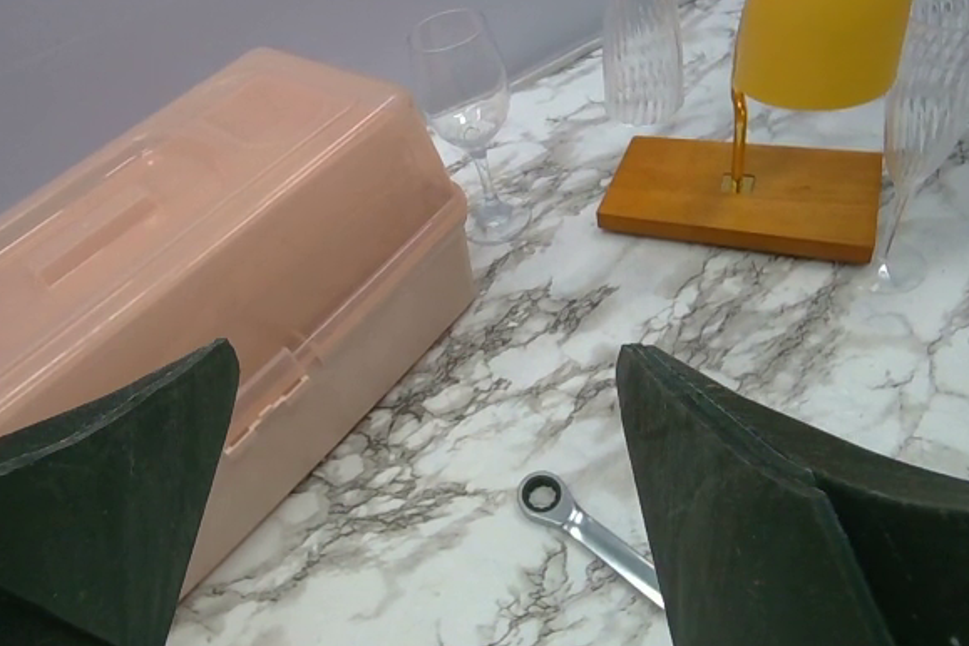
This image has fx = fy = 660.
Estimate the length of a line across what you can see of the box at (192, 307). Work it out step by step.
True size: about 26.7 cm
Endpoints: (61, 176), (332, 447)
Apparent size = sqrt((332 - 61)^2 + (447 - 176)^2) = 383 px
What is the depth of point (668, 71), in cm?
70.8
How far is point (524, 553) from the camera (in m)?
0.414
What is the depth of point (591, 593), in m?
0.389
